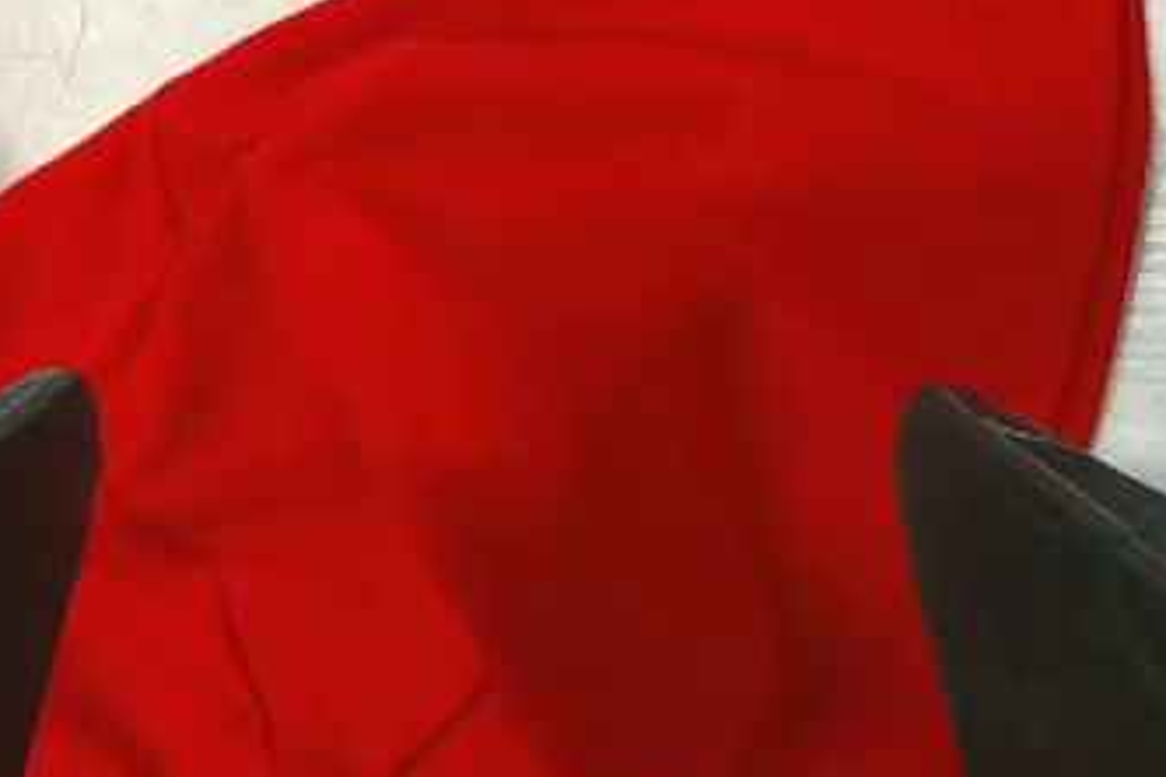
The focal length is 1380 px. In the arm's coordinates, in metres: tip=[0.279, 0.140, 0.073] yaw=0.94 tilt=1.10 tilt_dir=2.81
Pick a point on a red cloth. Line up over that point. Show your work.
Red cloth: at (828, 166)
Spot straight below the gripper: (726, 423)
Error right in the picture ≈ 0.015 m
Error up in the picture ≈ 0.038 m
Picture right, in the arm's axes = (cos(yaw), sin(yaw)) = (cos(0.94), sin(0.94)) = (0.590, 0.808)
Picture up, in the arm's axes = (-sin(yaw), cos(yaw)) = (-0.808, 0.590)
Move = error right · picture right + error up · picture up = 0.015 · (0.590, 0.808) + 0.038 · (-0.808, 0.590) = (-0.022, 0.035) m
New position = tip + move = (0.279, 0.140) + (-0.022, 0.035) = (0.257, 0.175) m
Length of the move = √((-0.022)² + 0.035²) = 0.041 m
Already lined up (within 0.02 m)? 0.041 ≥ 0.02, so no
